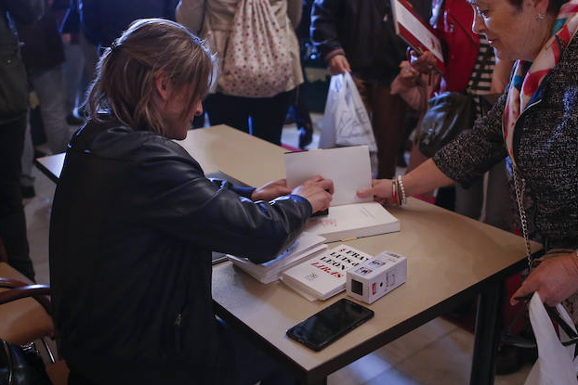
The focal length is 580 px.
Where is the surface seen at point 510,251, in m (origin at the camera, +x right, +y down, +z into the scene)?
(0.52, 0.14, 1.32)

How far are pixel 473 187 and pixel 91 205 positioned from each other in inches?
66.2

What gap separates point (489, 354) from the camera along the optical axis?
4.63 feet

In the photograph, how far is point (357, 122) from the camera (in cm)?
259

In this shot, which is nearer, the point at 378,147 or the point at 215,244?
the point at 215,244

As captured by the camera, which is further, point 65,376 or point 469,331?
point 469,331

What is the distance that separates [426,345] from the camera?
2222 millimetres

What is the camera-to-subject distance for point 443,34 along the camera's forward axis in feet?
7.14

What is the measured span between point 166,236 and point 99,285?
0.47 feet

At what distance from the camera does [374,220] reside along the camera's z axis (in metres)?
1.44

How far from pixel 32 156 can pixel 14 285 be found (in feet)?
8.35

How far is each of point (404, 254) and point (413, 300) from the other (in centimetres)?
20

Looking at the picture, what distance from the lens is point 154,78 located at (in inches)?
44.5

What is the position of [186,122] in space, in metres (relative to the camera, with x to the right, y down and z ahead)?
(-0.21, -0.15, 1.23)

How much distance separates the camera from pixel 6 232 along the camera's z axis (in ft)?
7.86

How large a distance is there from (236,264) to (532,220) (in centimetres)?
66

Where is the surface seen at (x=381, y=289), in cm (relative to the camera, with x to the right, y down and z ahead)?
(18, 19, 114)

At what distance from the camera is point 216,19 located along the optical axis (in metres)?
2.50

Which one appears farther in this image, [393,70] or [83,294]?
[393,70]

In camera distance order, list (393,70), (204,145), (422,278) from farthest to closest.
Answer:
(393,70)
(204,145)
(422,278)

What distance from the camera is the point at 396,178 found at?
5.23 feet

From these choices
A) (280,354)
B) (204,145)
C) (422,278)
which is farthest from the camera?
(204,145)

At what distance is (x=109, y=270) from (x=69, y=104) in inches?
144
